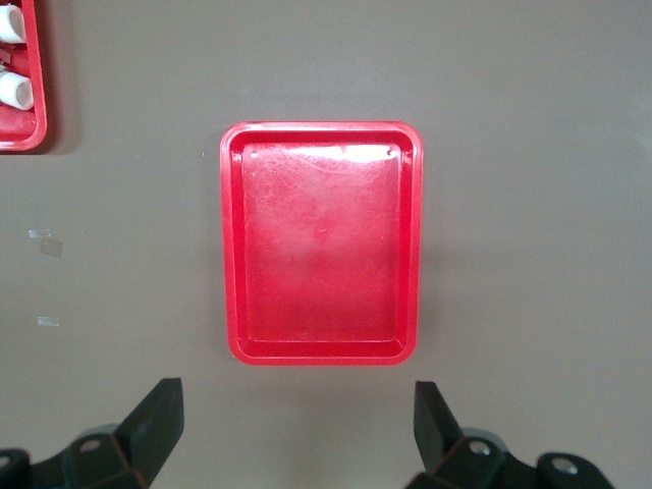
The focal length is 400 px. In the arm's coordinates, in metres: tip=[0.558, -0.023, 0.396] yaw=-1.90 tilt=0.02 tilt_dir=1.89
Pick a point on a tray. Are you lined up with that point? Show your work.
Tray: pixel (321, 245)
Going straight down, the gripper lands at: (322, 252)
Error right in the picture ≈ -0.001 m
Error up in the picture ≈ 0.011 m
Picture right, in the arm's axes = (cos(yaw), sin(yaw)) = (cos(-1.90), sin(-1.90)) = (-0.323, -0.946)
Picture up, in the arm's axes = (-sin(yaw), cos(yaw)) = (0.946, -0.323)
Move = error right × picture right + error up × picture up = -0.001 × (-0.323, -0.946) + 0.011 × (0.946, -0.323) = (0.011, -0.003) m
Goal = tip + move = (0.558, -0.023) + (0.011, -0.003) = (0.569, -0.026) m
Distance to move = √(0.011² + (-0.003)²) = 0.011 m
Lined up (within 0.02 m)? 0.011 < 0.02, so yes
